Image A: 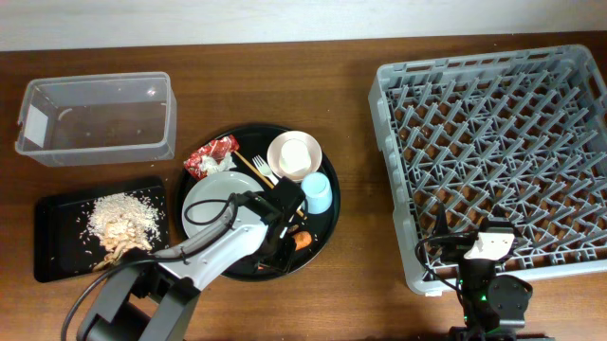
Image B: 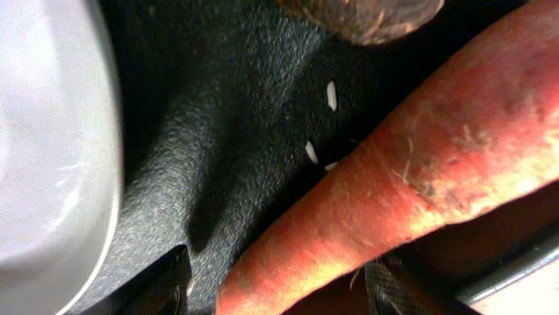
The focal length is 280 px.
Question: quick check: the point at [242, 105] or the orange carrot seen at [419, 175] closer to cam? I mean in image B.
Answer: the orange carrot seen at [419, 175]

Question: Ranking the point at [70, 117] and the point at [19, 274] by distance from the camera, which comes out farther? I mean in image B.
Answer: the point at [19, 274]

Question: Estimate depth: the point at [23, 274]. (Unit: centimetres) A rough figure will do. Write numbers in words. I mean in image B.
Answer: ten centimetres

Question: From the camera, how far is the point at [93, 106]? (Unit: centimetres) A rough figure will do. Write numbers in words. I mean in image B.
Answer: seven centimetres

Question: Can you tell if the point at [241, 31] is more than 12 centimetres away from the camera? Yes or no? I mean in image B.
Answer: no

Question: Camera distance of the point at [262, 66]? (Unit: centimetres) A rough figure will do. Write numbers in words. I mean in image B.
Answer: seven centimetres

